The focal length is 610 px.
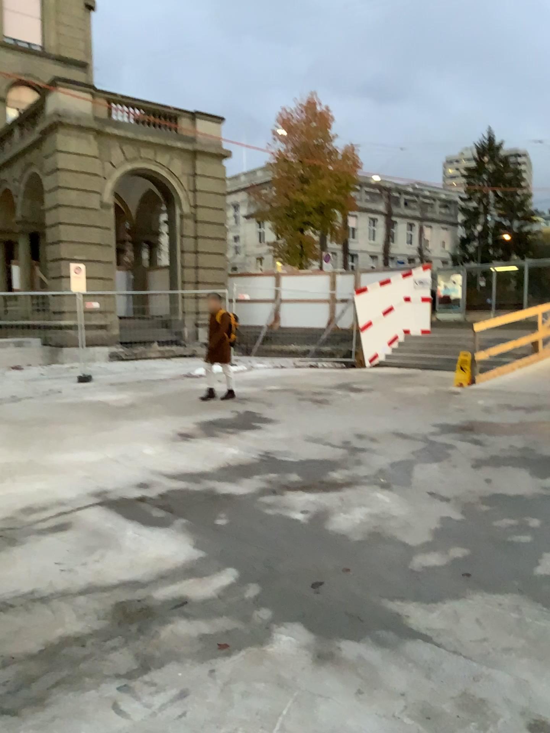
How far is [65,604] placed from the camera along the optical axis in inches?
124

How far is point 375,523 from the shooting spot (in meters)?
4.17

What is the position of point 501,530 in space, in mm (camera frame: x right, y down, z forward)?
(1491, 1123, 3990)

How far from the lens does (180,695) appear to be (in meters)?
2.39

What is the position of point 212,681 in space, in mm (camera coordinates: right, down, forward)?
(-251, 1310, 2467)

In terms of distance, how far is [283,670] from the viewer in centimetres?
253

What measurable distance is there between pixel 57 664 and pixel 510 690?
186cm

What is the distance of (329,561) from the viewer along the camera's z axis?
3.57 m

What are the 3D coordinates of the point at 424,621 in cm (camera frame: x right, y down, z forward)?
(70, 123, 285)

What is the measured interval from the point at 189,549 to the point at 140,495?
4.17ft

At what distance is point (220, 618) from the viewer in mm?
2943

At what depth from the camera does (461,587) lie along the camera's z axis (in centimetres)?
319

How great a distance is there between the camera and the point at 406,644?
2.67 metres

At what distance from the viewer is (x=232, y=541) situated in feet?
12.9
